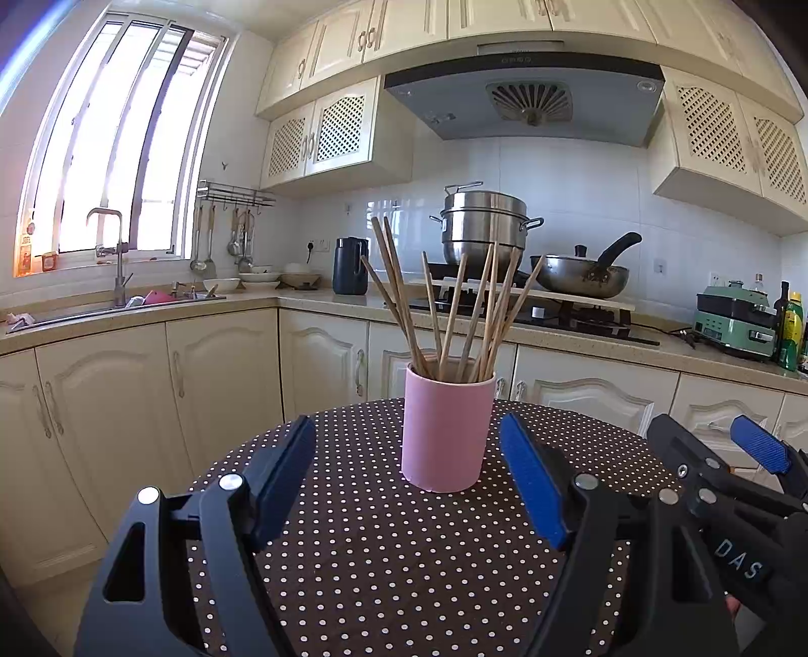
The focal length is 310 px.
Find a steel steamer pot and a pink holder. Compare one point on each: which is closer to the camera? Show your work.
Steel steamer pot: at (475, 220), depth ≈ 85.8 cm
Pink holder: at (447, 418), depth ≈ 24.3 cm
Depths: 24.3 < 85.8
Closer to the camera: pink holder
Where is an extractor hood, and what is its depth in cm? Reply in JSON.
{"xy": [500, 94], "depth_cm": 79.7}
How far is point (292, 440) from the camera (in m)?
0.090
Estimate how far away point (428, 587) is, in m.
0.156
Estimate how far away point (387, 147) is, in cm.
113.3
